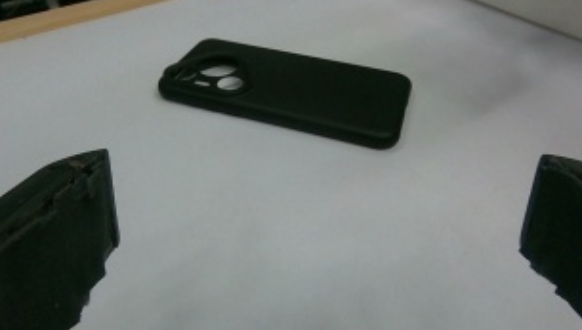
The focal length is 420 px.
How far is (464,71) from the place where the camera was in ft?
1.035

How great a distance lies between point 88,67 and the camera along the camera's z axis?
1.009ft

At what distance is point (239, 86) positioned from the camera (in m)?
0.279

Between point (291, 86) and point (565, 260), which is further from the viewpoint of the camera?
point (291, 86)

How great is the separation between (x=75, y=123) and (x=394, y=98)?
8.10 inches

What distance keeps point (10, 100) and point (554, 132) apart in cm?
36.0

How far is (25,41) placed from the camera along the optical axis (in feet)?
1.096

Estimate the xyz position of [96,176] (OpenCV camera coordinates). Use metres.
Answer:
(-0.038, 0.002, 0.081)

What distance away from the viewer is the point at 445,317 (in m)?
0.176

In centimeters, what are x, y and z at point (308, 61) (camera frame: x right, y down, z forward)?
(1.2, -7.5, 30.1)

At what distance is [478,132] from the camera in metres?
0.264

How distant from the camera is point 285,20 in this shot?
0.371 m

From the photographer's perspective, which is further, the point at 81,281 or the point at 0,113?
the point at 0,113

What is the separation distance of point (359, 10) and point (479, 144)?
19.6 cm

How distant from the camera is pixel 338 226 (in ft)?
0.680

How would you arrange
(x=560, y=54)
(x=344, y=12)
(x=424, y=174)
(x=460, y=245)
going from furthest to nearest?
1. (x=344, y=12)
2. (x=560, y=54)
3. (x=424, y=174)
4. (x=460, y=245)

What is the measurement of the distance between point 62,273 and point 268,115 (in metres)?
0.197

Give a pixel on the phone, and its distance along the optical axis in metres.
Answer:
(294, 90), 0.274 metres
